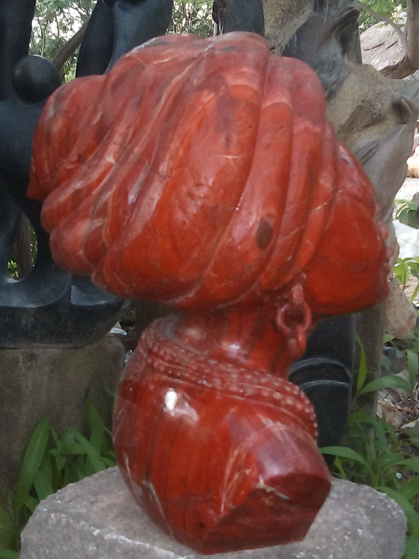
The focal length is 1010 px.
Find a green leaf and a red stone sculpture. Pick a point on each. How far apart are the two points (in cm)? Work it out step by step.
Green leaf: at (31, 462), depth ≈ 147.7 cm
Red stone sculpture: at (220, 256), depth ≈ 102.2 cm
Difference across the image ≈ 39.7 cm
Depth difference = 147.7 - 102.2 = 45.5 cm
Total distance = √(difference across the image² + depth difference²) = √(39.7² + 45.5²) = 60.4 cm
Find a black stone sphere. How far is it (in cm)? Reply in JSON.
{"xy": [34, 79], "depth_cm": 135.5}
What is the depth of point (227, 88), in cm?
102.1
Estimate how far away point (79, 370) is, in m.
1.576
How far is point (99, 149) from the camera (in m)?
1.081
